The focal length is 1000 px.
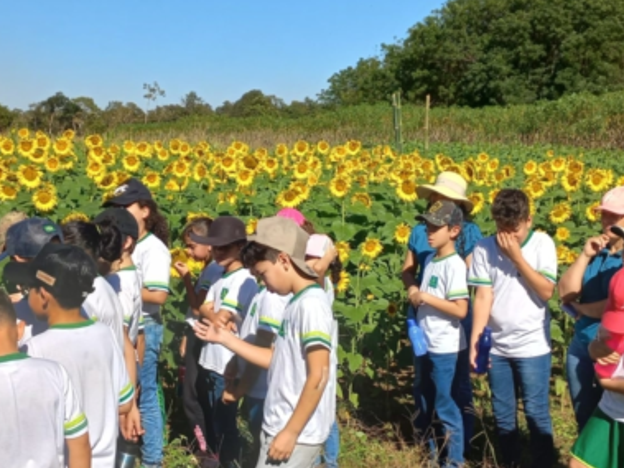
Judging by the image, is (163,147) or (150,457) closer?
(150,457)

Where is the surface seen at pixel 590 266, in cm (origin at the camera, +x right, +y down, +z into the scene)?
(120, 14, 436)

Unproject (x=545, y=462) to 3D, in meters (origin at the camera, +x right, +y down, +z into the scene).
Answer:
(1.06, 1.03, 4.56)

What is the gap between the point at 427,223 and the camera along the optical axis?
453 centimetres

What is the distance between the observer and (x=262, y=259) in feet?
10.9

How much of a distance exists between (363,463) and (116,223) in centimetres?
175

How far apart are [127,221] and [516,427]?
6.55 feet

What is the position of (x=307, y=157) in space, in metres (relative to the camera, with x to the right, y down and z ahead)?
(-0.04, -0.64, 8.40)

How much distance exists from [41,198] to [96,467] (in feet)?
10.1

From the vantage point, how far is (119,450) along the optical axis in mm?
3630

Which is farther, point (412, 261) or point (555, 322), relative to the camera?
point (555, 322)

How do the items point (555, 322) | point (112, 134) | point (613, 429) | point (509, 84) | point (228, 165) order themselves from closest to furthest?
point (613, 429) → point (555, 322) → point (228, 165) → point (112, 134) → point (509, 84)

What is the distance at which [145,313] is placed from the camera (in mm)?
4626

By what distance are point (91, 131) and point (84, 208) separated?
5.57 m

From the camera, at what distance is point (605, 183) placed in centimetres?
684

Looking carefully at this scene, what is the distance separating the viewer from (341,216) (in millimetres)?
6081

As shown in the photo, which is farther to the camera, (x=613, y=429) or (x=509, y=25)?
(x=509, y=25)

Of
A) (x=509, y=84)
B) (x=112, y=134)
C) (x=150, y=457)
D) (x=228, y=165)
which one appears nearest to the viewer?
(x=150, y=457)

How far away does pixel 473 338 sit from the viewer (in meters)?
4.42

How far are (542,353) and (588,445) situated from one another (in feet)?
2.66

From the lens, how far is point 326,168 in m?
8.15

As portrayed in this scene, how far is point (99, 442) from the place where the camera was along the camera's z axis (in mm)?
2913

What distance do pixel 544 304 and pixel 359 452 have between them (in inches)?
46.6
